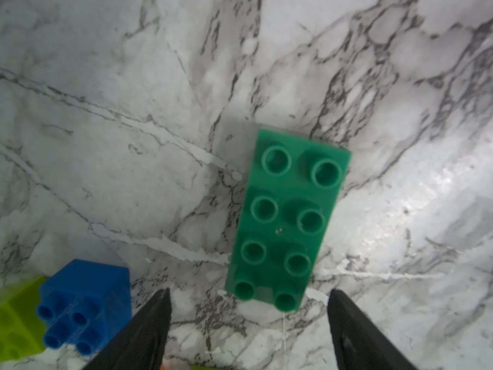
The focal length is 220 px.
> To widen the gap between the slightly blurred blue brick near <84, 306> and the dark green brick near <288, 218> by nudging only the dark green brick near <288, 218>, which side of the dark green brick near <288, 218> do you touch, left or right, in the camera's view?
left
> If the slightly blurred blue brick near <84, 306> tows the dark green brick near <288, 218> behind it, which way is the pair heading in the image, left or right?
left
